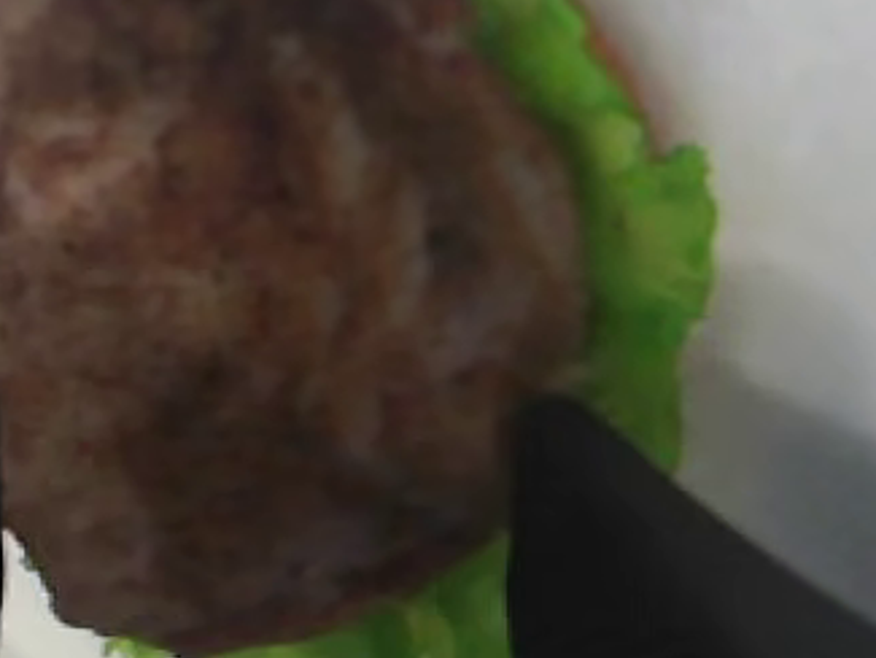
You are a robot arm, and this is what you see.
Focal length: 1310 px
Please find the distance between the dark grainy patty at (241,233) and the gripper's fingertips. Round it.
~2 cm.

